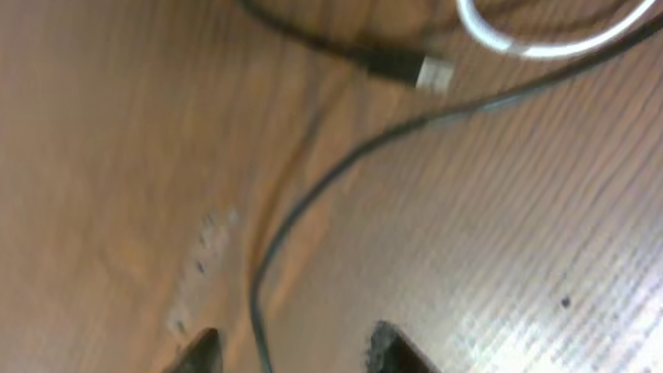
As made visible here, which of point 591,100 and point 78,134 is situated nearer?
point 591,100

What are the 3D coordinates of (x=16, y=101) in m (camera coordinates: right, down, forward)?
(-0.176, -0.048, 0.246)

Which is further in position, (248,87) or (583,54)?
(248,87)

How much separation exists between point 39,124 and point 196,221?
107 mm

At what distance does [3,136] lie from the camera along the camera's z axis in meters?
0.251

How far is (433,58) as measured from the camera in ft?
0.655

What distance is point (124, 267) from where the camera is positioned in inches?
9.79

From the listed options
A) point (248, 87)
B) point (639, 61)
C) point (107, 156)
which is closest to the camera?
point (639, 61)

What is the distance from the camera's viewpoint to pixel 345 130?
0.212 m

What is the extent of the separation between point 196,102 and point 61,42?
84mm

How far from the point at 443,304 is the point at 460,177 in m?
0.058

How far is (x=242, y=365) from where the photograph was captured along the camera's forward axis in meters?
0.243

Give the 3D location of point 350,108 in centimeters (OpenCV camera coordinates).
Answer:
(0.8, -3.4, 21.0)

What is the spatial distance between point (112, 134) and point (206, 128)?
0.180ft

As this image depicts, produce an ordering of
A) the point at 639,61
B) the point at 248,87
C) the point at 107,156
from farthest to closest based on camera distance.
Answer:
the point at 107,156, the point at 248,87, the point at 639,61

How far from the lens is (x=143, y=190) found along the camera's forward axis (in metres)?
0.238

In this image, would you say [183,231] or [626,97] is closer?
[626,97]

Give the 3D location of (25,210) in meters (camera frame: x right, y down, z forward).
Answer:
(-0.180, 0.014, 0.257)

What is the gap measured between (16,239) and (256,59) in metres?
0.185

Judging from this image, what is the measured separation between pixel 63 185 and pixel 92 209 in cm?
2.2

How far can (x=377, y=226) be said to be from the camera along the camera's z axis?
216 mm

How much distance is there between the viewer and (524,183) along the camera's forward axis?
20.1 cm

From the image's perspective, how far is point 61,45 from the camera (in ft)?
0.769
